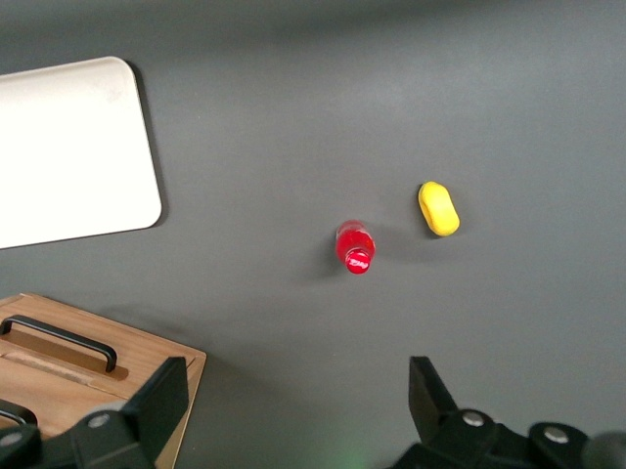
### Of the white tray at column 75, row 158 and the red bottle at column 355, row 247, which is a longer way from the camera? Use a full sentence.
Seen from the camera, of the white tray at column 75, row 158 and the red bottle at column 355, row 247 the further one is the white tray.

